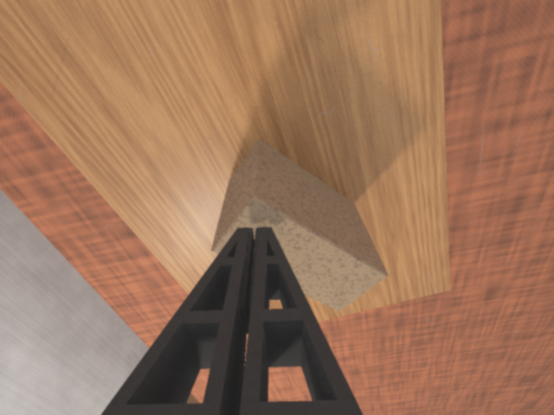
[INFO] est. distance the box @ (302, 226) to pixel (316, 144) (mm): 65
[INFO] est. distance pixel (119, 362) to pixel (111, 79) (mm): 745
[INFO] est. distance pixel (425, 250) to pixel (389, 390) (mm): 238
